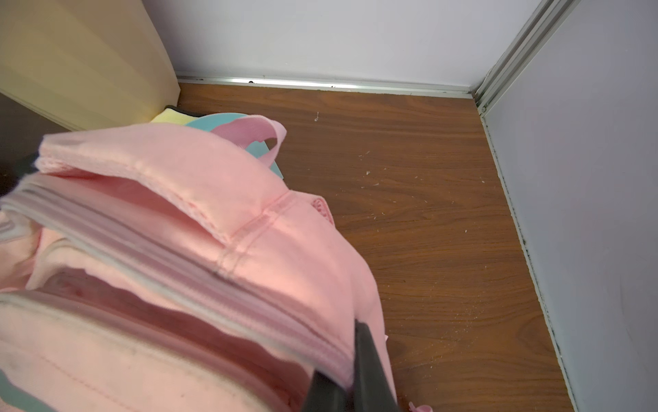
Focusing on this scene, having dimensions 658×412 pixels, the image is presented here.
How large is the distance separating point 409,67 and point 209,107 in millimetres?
374

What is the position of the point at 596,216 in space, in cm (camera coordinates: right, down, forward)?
(35.2, 1.4, 30.3)

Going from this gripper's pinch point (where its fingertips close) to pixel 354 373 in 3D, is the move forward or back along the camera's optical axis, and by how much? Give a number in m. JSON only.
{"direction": "back", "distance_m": 0.036}

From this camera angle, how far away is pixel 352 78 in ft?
1.475

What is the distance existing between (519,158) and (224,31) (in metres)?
0.548

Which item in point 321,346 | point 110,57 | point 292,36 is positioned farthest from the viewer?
point 292,36

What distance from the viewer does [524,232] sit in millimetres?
398

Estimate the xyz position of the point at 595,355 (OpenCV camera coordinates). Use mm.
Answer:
(356, 188, 307)

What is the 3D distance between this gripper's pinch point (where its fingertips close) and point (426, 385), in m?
0.267

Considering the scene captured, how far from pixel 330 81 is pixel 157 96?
0.296m

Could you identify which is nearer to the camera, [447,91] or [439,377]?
[439,377]

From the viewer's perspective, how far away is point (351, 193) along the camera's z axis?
377mm

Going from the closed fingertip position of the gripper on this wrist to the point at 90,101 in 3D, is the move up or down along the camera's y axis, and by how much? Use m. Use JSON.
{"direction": "up", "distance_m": 0.168}

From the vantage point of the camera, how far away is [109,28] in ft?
0.860

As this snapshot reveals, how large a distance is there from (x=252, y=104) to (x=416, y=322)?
43.1cm

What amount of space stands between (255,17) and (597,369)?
674 mm

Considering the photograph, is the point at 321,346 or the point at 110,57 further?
the point at 110,57

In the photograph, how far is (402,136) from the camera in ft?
1.405

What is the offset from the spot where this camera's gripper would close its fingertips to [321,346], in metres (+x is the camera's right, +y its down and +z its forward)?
(-0.003, -0.014, -0.031)

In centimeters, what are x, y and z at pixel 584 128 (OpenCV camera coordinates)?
(35.3, -9.9, 31.7)

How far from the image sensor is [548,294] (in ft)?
1.179

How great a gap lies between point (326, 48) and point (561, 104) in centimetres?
37.7

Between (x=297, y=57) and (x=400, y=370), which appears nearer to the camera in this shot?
(x=400, y=370)

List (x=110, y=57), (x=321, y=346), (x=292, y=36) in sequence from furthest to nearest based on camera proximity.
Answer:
(x=292, y=36) → (x=110, y=57) → (x=321, y=346)

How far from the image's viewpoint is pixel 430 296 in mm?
333

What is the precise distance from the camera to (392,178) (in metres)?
0.396

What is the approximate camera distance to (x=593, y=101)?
0.309 m
